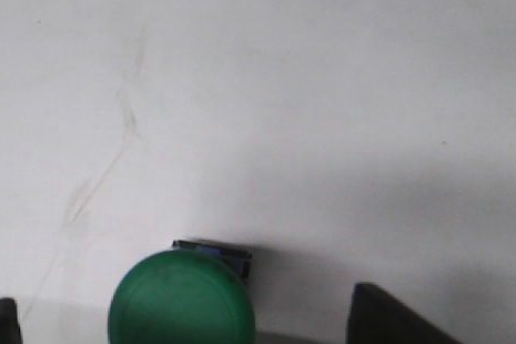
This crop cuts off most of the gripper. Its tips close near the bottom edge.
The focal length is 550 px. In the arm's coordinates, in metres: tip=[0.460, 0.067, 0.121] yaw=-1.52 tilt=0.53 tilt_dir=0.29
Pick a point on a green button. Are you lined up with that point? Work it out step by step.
Green button: pixel (181, 317)
Spot straight below the gripper: (206, 322)
Error right in the picture ≈ -0.006 m
Error up in the picture ≈ 0.001 m
Picture right, in the arm's axes = (cos(yaw), sin(yaw)) = (cos(-1.52), sin(-1.52)) = (0.051, -0.999)
Picture up, in the arm's axes = (-sin(yaw), cos(yaw)) = (0.999, 0.051)
Move = error right * picture right + error up * picture up = -0.006 * (0.051, -0.999) + 0.001 * (0.999, 0.051) = (0.001, 0.006) m
New position = tip + move = (0.460, 0.067) + (0.001, 0.006) = (0.461, 0.073) m
Distance to move = sqrt(0.001^2 + 0.006^2) = 0.006 m
Lined up (within 0.02 m)? 0.006 < 0.02, so yes
